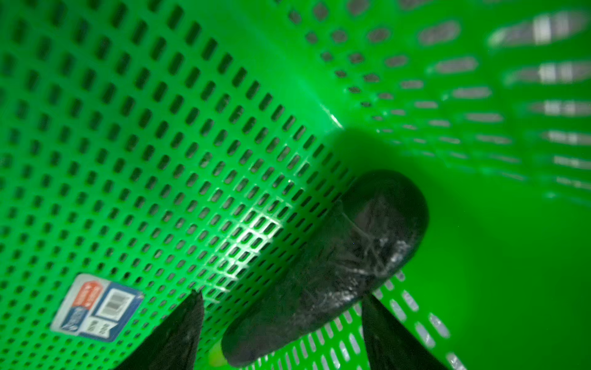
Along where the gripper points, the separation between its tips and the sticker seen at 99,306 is 17 mm.
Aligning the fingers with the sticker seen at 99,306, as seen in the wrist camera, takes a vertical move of 28 mm down.
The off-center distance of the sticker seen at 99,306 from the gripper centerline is 112 mm to the left.
